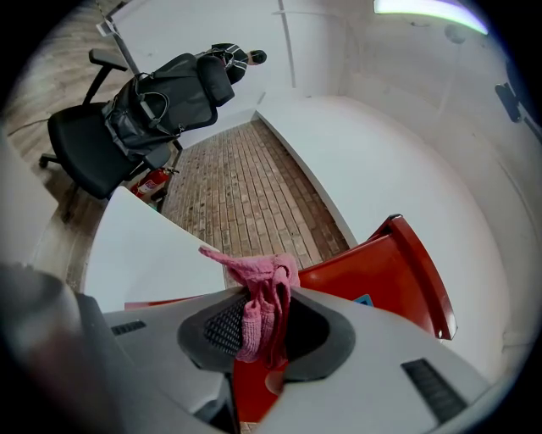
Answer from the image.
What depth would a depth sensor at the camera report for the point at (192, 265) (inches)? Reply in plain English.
That's 18.1 inches.
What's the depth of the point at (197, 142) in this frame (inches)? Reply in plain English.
That's 70.0 inches.
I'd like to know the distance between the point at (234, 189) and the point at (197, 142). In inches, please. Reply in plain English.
About 62.3 inches, straight-line.
